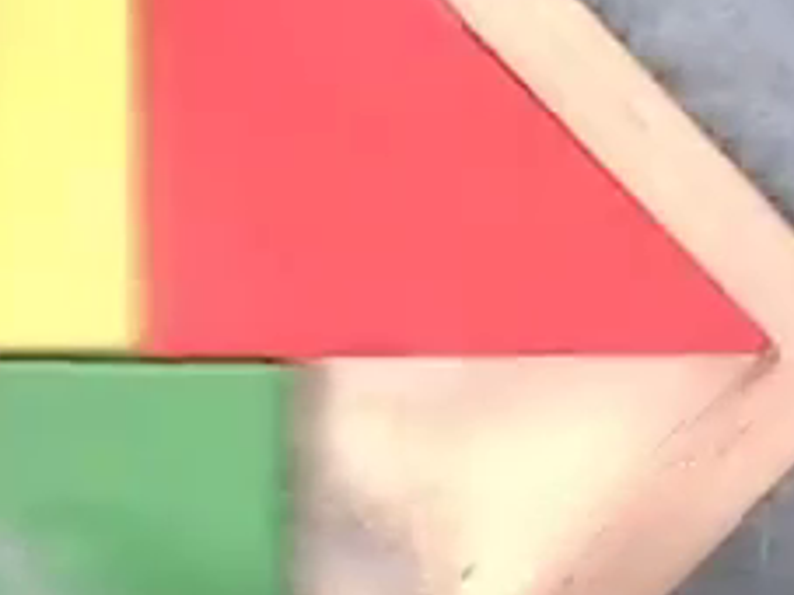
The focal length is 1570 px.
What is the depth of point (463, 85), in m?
0.173
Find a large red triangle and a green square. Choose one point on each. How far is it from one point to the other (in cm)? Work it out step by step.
Large red triangle: at (362, 187), depth ≈ 17.3 cm
Green square: at (120, 484), depth ≈ 17.2 cm
Difference in the image plane ≈ 4.2 cm
Depth difference = 17.3 - 17.2 = 0.1 cm
Straight-line distance = sqrt(difference in the image plane^2 + depth difference^2) = sqrt(4.2^2 + 0.1^2) = 4.2 cm
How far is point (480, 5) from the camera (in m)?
0.173
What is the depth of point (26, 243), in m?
0.169
